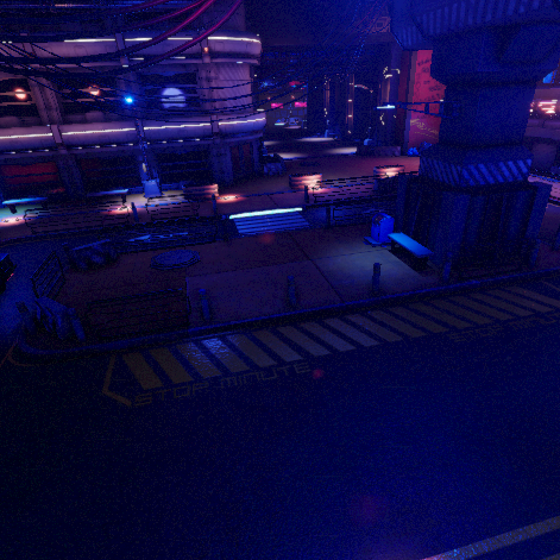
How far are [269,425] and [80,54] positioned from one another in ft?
84.0

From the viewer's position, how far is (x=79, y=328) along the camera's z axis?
11.0 m

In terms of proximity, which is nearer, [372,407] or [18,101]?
[372,407]

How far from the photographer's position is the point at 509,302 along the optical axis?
474 inches

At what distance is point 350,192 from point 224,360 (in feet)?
60.9

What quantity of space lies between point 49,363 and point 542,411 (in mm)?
12451

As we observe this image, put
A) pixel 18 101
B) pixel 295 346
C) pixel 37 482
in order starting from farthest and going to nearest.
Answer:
pixel 18 101 > pixel 295 346 > pixel 37 482

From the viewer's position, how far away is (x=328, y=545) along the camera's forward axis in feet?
18.5

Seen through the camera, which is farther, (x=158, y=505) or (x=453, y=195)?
(x=453, y=195)

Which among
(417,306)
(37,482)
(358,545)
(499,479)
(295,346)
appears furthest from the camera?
(417,306)

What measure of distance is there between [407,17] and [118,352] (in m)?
17.1

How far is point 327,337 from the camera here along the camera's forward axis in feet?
35.9

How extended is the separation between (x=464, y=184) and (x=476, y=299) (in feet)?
13.8

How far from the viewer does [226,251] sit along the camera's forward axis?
17156 millimetres

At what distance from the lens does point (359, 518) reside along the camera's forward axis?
5997 millimetres

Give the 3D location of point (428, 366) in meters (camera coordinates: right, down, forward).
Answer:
(3.82, 2.25, 9.43)

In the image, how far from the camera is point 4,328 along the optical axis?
41.2 feet

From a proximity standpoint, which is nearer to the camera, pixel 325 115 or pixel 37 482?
pixel 37 482

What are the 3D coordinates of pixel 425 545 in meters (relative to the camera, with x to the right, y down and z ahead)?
(2.29, 4.19, 5.53)

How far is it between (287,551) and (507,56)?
14498 mm

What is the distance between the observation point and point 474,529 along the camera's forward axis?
18.6 feet

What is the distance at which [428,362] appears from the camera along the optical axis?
31.5ft

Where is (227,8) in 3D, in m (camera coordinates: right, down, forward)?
(-3.21, -16.93, 25.95)
